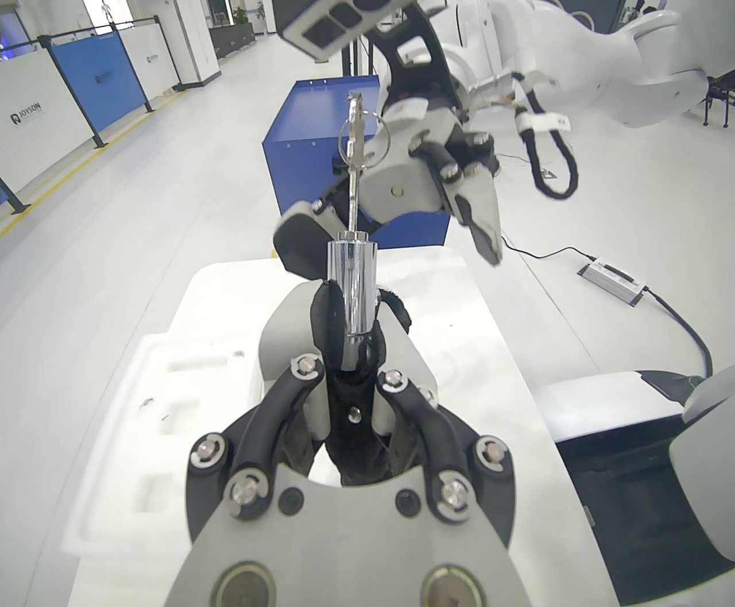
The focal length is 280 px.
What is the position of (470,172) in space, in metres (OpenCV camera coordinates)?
(0.064, -0.074, 0.146)

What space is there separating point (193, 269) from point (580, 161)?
3.111 meters

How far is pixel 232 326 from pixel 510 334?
3.675 ft

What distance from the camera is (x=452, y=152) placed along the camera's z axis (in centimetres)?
15.8

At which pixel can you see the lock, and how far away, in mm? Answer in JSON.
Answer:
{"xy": [352, 277], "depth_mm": 112}

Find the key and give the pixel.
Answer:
(352,189)

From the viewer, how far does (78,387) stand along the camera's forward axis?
42.77 inches

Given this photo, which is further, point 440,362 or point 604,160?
point 604,160

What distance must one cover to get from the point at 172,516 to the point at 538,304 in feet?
4.830

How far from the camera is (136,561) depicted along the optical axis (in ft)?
0.833

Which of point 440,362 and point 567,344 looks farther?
point 567,344

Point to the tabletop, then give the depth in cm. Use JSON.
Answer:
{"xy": [460, 345], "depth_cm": 45.5}

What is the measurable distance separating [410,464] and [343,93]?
101.3 centimetres

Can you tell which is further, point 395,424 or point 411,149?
point 411,149

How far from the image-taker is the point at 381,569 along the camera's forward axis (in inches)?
1.90

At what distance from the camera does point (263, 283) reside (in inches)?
22.70

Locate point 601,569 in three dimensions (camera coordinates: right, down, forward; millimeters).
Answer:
(268, 280, 255)

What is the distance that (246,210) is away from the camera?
189.9 centimetres

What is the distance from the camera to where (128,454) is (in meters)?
0.330

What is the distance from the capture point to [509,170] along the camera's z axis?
7.066 feet
